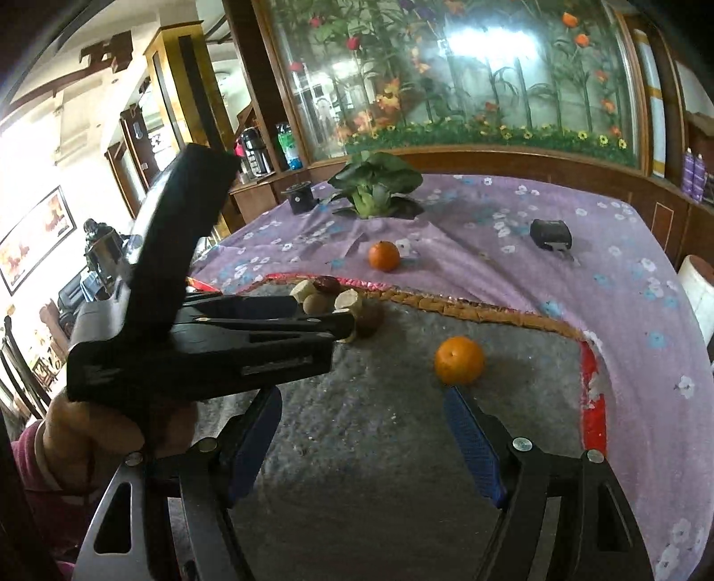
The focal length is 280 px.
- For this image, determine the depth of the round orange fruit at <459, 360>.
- 164 millimeters
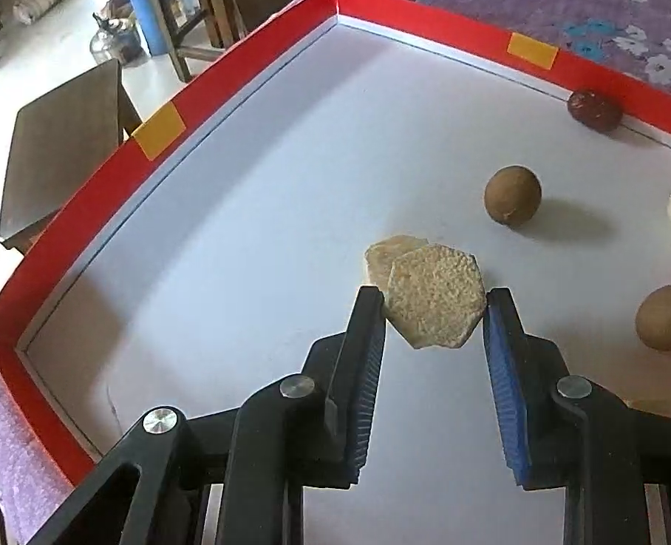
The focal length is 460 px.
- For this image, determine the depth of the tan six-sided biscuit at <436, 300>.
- 113 millimeters
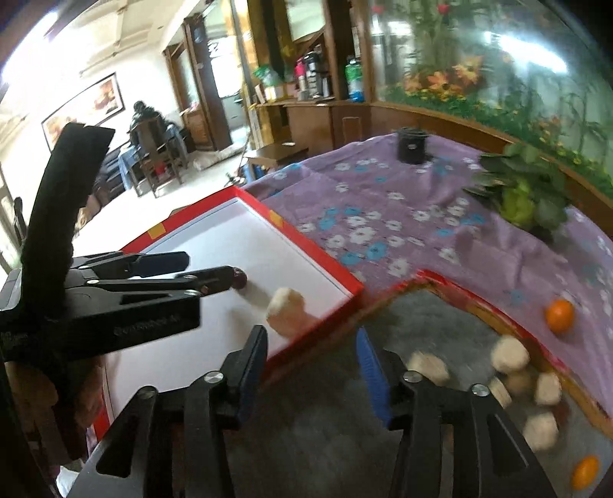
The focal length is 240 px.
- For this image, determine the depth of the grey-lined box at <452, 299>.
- 173 millimeters
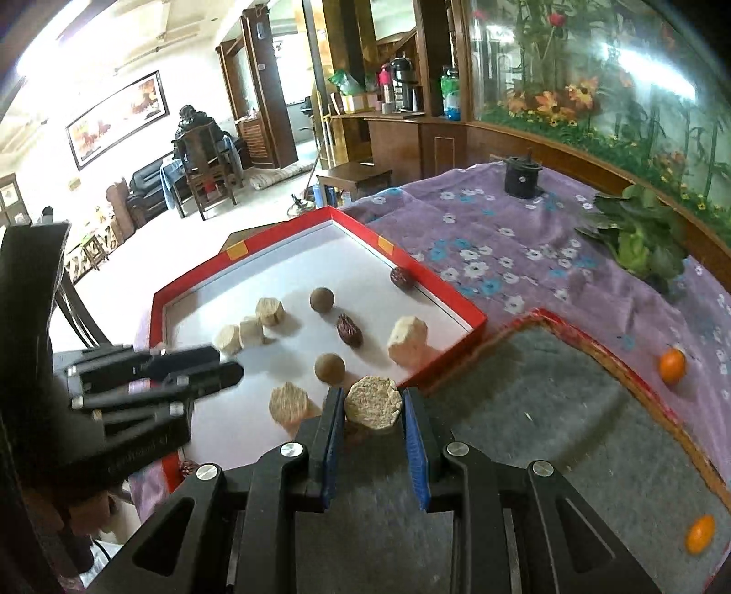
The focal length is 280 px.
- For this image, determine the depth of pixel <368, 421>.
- 109 millimeters
